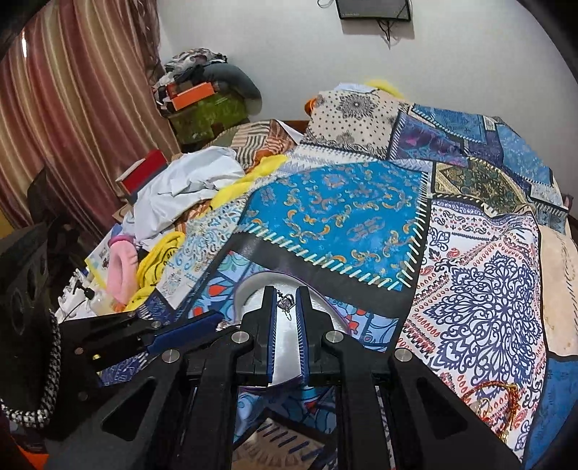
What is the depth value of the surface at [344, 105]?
That's 487 mm.

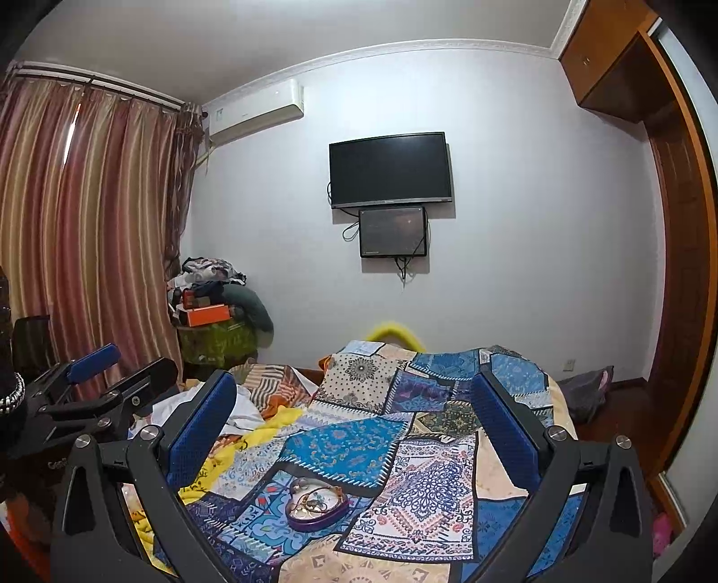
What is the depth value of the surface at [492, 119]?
That's 1322 mm.

